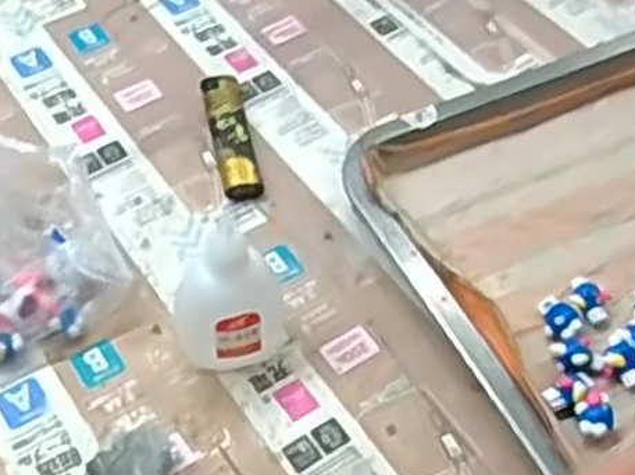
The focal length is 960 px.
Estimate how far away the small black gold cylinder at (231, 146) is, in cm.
50.0
